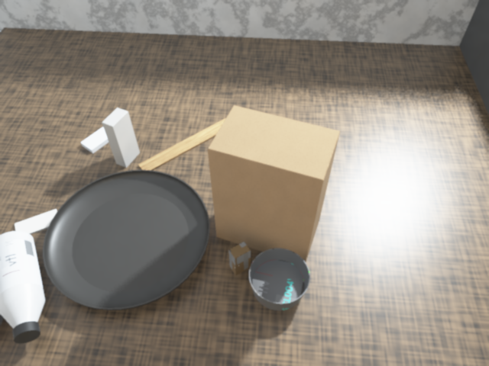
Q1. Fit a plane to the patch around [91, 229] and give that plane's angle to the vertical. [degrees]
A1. 90°.

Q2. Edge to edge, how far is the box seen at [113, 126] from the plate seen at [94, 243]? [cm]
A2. 3cm.

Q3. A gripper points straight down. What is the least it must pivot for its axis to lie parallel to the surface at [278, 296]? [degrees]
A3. 90°.

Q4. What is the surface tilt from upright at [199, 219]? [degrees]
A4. 63°.

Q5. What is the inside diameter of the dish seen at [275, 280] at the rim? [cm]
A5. 8cm.

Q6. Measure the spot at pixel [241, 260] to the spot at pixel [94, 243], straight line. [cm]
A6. 23cm.

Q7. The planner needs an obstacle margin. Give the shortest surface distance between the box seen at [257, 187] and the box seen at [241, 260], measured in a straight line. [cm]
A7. 2cm.

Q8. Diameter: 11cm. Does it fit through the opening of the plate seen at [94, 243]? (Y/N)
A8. Y.

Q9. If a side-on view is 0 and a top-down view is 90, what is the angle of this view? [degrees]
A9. 50°.

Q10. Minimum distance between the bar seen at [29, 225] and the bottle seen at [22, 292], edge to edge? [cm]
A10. 3cm.

